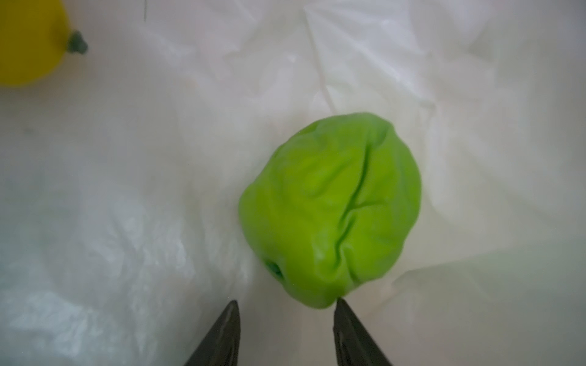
**Check: the green fruit lies to the left of the end effector?**
no

**What's the distance from my viewpoint to the green fruit?**
around 7.9 cm

**vertical offset, wrist-cam image, gripper line to the green fruit**
up by 4.7 cm

